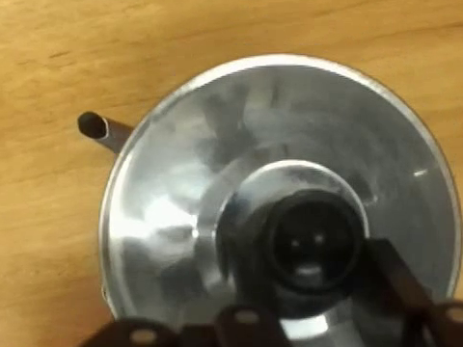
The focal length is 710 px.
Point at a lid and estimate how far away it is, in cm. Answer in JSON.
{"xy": [283, 126], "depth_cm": 18.7}
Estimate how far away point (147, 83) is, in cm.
39.6
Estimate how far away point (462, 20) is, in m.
0.399
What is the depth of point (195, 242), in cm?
18.7
